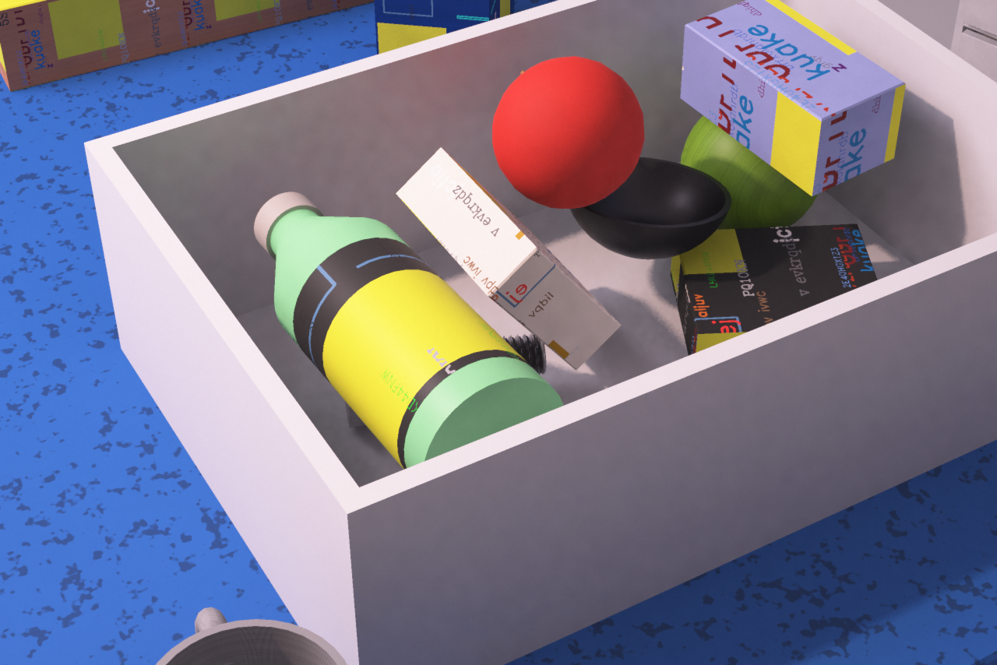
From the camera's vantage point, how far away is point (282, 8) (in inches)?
43.21

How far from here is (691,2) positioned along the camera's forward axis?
92.6 centimetres

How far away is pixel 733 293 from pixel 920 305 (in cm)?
13.8

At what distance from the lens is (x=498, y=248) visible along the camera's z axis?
770mm

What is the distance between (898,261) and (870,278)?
0.063 meters

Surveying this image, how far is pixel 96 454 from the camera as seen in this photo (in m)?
0.822

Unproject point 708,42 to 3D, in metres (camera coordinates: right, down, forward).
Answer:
(0.100, -0.138, 0.866)

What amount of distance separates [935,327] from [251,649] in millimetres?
316

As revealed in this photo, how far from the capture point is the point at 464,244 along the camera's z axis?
0.782 meters

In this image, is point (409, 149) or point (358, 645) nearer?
point (358, 645)

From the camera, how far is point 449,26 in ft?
3.322

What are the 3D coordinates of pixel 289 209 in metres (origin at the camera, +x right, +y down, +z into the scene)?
(-0.093, -0.055, 0.806)

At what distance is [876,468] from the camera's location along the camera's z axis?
78.9 centimetres

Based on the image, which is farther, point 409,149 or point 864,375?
point 409,149

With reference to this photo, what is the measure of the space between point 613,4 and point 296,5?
0.891 ft

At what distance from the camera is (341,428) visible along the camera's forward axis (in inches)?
32.68

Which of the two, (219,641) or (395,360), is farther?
(395,360)
